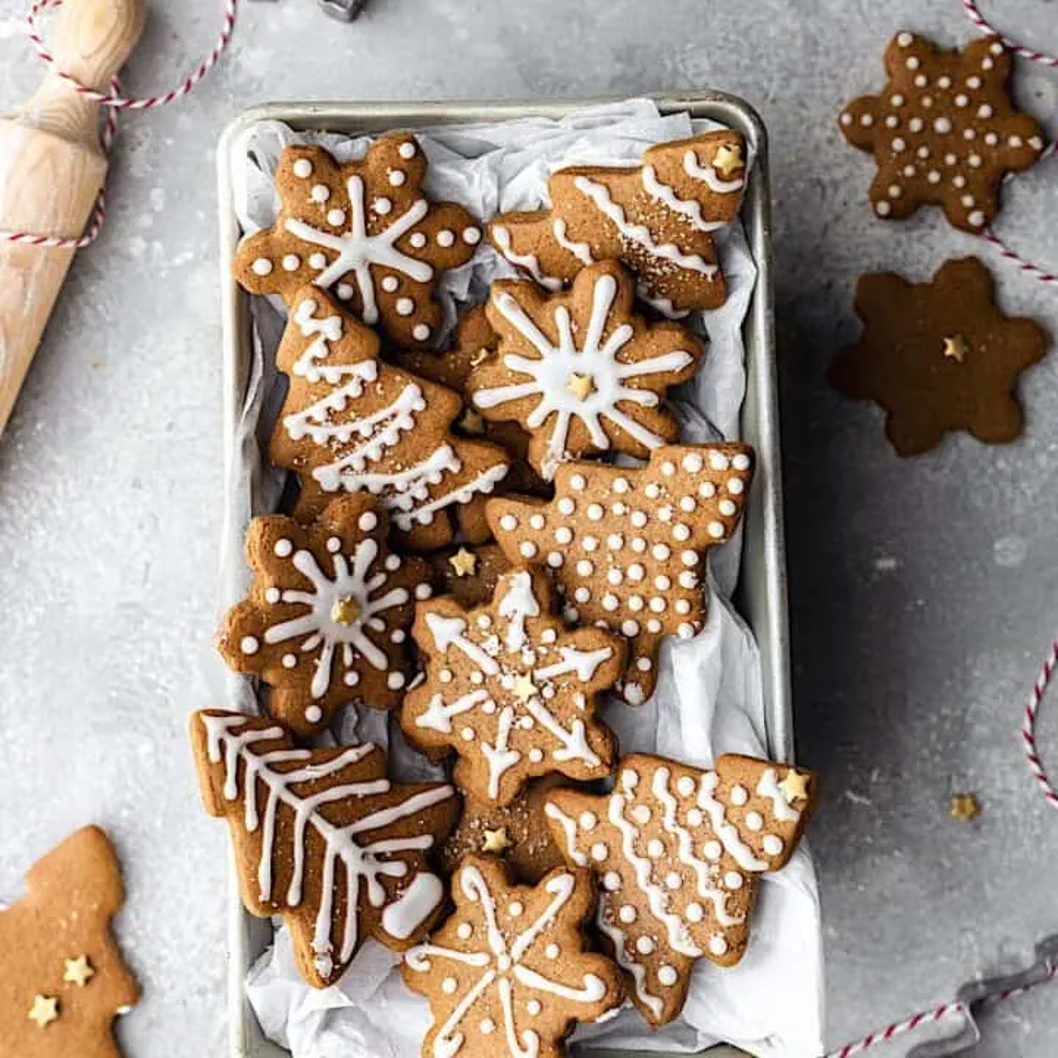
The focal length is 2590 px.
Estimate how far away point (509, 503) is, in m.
0.896
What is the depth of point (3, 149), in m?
0.969
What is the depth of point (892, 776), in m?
0.996
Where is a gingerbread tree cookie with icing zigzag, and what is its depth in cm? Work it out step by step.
Pixel: (637, 221)
Endpoints: (498, 250), (739, 200)
Size in pixels = √((739 − 498)² + (250 − 200)²) = 246 px
Physical size ≈ 8.4 cm
Depth = focal length × physical size ÷ size in pixels = 2590 × 8.4 ÷ 246 = 88.4 cm
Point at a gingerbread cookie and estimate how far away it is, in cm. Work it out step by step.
Pixel: (324, 839)
Endpoints: (197, 713), (423, 933)
Size in pixels = √((423 − 197)² + (933 − 713)²) = 315 px
Physical size ≈ 10.7 cm
Depth = focal length × physical size ÷ size in pixels = 2590 × 10.7 ÷ 315 = 88.0 cm
